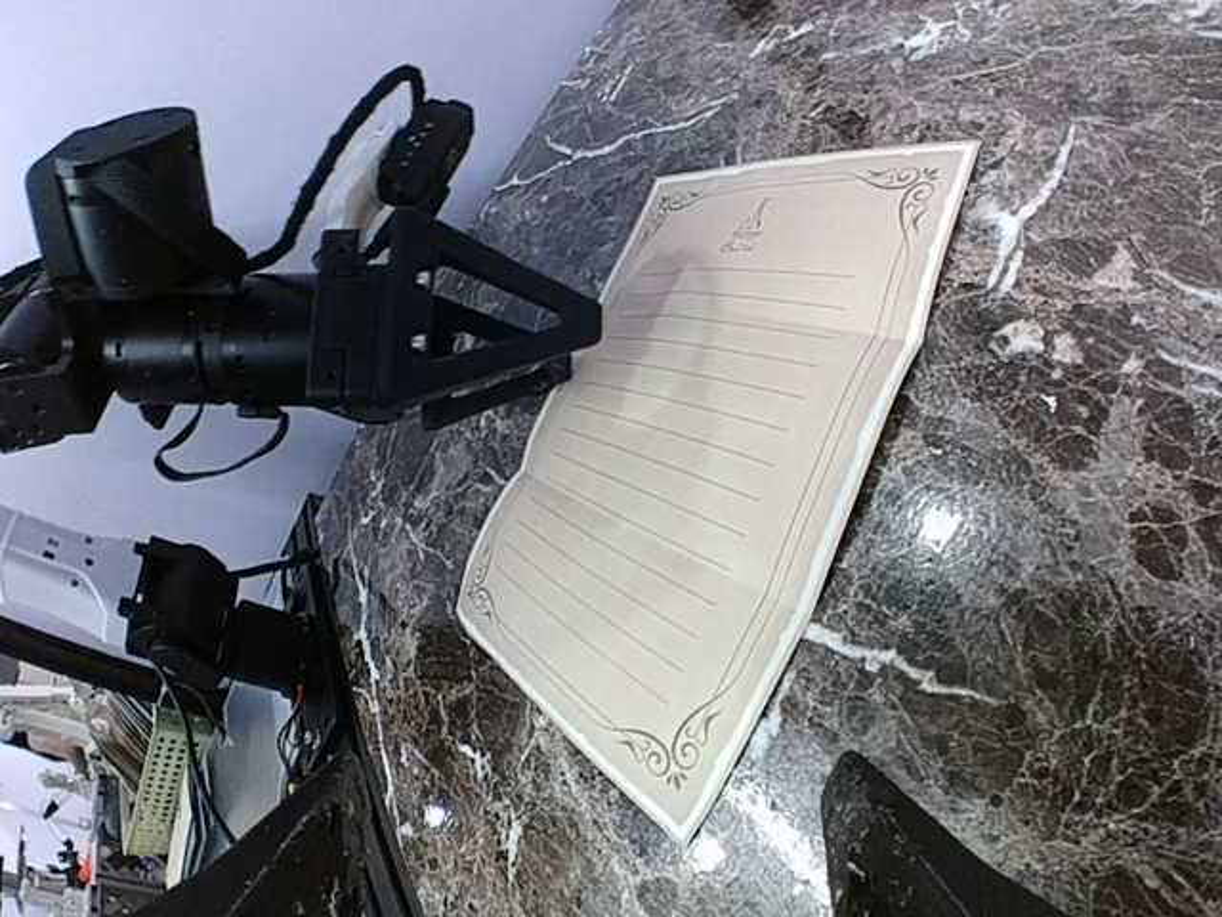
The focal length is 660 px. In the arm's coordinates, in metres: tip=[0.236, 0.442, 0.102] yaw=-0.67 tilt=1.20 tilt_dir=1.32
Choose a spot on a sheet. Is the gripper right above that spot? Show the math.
Sheet: pixel (652, 562)
Spot straight below the gripper: (850, 791)
Gap right in the image ≈ -0.065 m
Gap up in the image ≈ 0.088 m
Image right, in the arm's axes = (cos(yaw), sin(yaw)) = (cos(-0.67), sin(-0.67)) = (0.784, -0.621)
Image up, in the arm's axes = (-sin(yaw), cos(yaw)) = (0.621, 0.784)
Move = gap right × image right + gap up × image up = -0.065 × (0.784, -0.621) + 0.088 × (0.621, 0.784) = (0.004, 0.109) m
New position = tip + move = (0.236, 0.442) + (0.004, 0.109) = (0.240, 0.551) m
Distance to move = √(0.004² + 0.109²) = 0.109 m
Lined up (within 0.02 m)? 0.109 ≥ 0.02, so no
